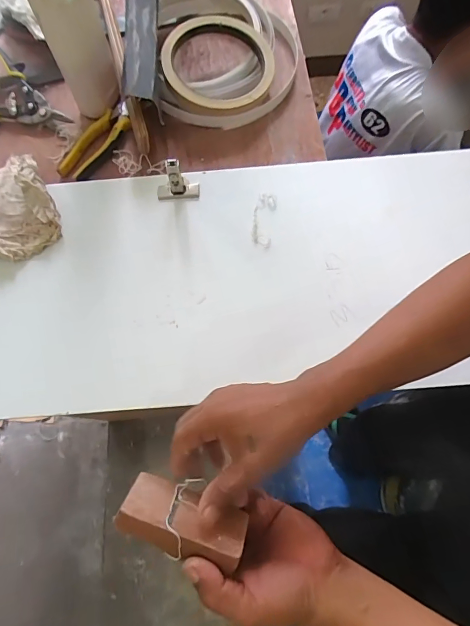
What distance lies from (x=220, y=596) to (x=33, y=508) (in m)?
1.12

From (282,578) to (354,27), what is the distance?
180.4cm

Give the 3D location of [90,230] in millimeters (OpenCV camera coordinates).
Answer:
(-222, -128, 577)

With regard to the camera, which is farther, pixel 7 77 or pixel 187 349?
pixel 7 77

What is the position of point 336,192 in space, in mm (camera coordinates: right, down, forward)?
(152, -183, 583)

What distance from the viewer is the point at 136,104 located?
22.87 inches

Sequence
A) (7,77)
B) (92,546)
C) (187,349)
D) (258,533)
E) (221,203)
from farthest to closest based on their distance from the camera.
1. (92,546)
2. (7,77)
3. (221,203)
4. (187,349)
5. (258,533)

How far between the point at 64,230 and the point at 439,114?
77.6 centimetres

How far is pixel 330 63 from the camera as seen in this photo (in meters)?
1.55

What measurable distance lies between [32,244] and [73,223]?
6.7 cm

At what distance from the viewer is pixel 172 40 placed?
2.020 feet

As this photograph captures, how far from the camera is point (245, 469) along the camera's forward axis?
307mm

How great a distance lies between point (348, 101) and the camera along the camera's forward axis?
0.93m

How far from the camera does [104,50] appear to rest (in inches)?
23.38

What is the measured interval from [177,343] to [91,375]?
0.396ft

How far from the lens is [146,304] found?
53.0cm

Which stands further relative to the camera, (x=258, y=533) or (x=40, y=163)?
(x=40, y=163)

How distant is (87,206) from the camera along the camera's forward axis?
0.58 metres

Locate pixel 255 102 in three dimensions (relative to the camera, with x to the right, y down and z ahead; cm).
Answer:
(3.1, -34.4, 61.9)

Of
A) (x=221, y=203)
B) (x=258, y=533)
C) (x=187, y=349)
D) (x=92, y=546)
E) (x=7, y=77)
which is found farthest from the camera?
(x=92, y=546)

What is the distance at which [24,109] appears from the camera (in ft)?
2.11

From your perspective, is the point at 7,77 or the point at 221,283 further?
the point at 7,77

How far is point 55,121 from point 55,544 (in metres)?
1.15
